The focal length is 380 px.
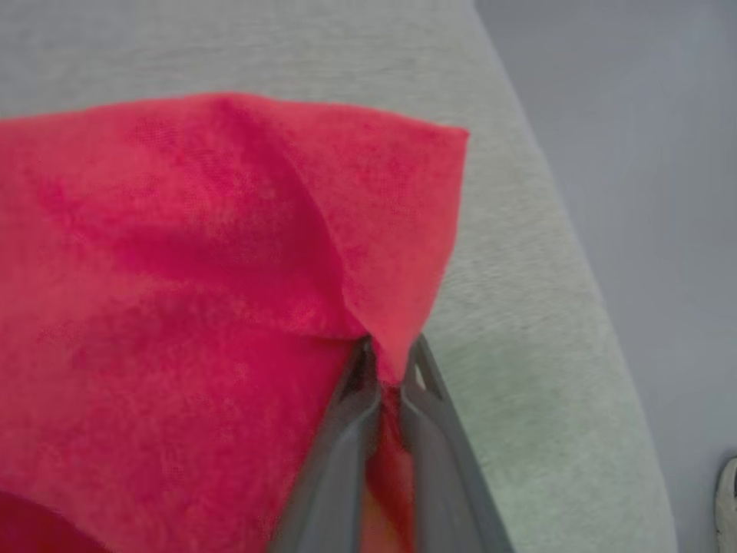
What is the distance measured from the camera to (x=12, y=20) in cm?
16.2

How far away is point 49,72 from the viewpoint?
6.13 inches

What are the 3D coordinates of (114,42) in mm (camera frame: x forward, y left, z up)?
(165, 112, 103)

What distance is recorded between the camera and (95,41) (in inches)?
6.46

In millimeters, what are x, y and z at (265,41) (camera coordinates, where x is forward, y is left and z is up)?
(175, 48, 109)

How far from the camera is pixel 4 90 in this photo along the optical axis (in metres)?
0.150

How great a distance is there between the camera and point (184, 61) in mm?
167

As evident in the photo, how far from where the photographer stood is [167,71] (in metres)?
0.164

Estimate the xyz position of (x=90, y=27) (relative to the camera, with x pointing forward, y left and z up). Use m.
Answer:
(0.166, 0.124, 0.111)

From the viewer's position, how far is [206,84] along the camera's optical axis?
0.164 metres

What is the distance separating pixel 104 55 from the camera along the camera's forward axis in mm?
162

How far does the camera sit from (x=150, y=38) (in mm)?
169
